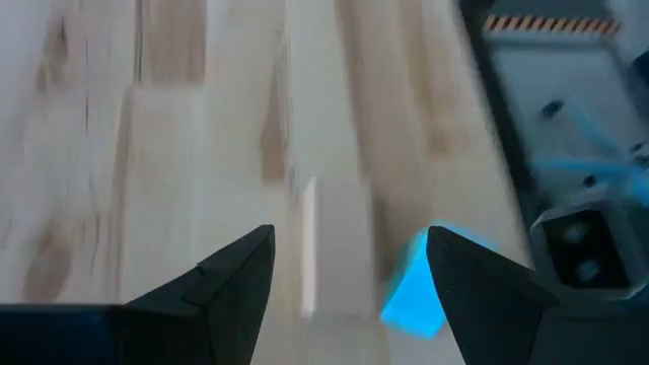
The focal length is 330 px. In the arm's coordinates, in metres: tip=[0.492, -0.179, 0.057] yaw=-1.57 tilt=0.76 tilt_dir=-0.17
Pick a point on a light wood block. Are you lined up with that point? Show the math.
Light wood block: at (335, 243)
Spot straight below the gripper: (337, 261)
Gap right in the image ≈ -0.001 m
Gap up in the image ≈ 0.007 m
Image right, in the arm's axes = (cos(yaw), sin(yaw)) = (cos(-1.57), sin(-1.57)) = (0.001, -1.000)
Image up, in the arm's axes = (-sin(yaw), cos(yaw)) = (1.000, 0.001)
Move = gap right × image right + gap up × image up = -0.001 × (0.001, -1.000) + 0.007 × (1.000, 0.001) = (0.007, 0.001) m
Goal = tip + move = (0.492, -0.179) + (0.007, 0.001) = (0.499, -0.178) m
Length of the move = √(0.007² + 0.001²) = 0.007 m
Lined up (within 0.02 m)? 0.007 < 0.02, so yes
